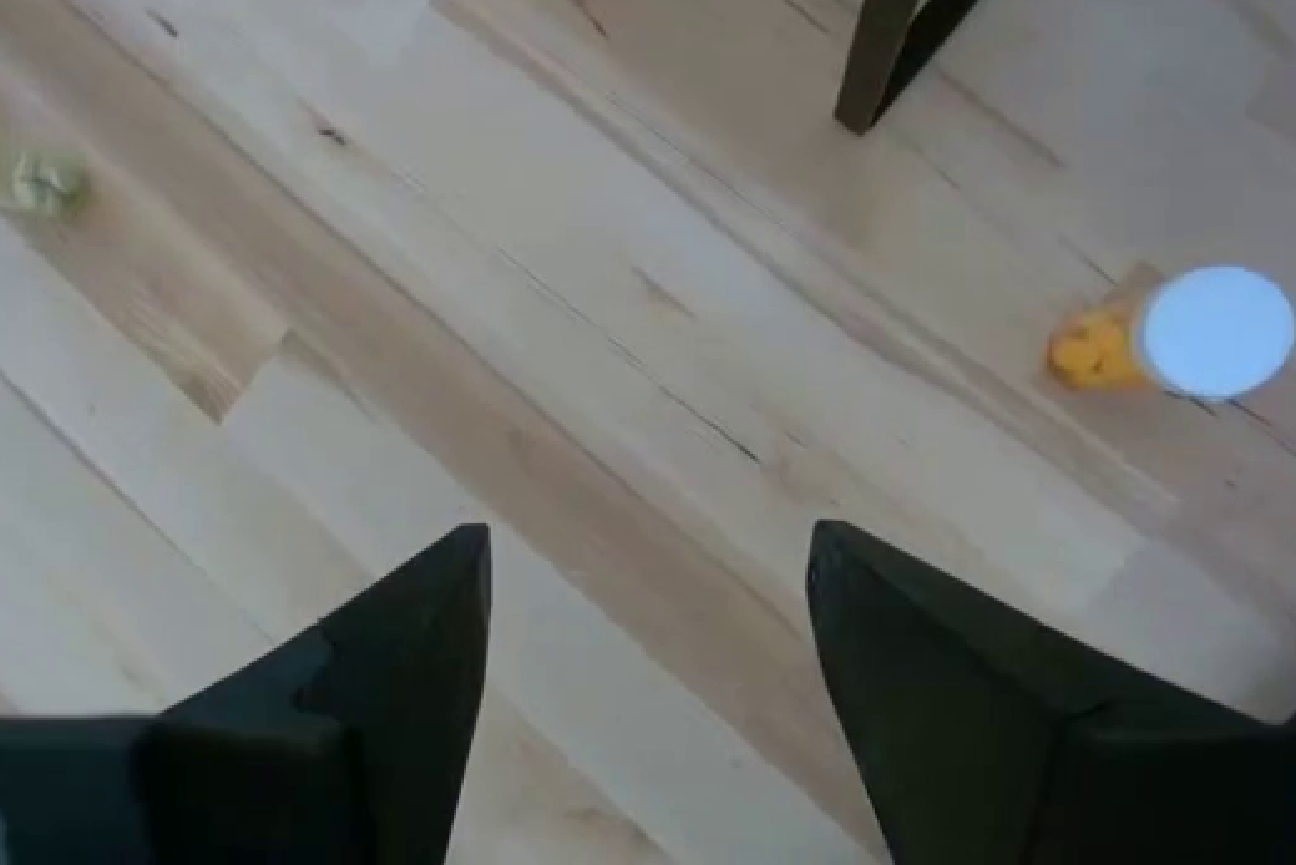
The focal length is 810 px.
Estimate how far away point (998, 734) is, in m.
0.066
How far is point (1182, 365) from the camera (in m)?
0.161
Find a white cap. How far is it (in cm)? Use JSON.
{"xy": [1217, 330], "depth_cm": 15.9}
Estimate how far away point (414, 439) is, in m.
0.262
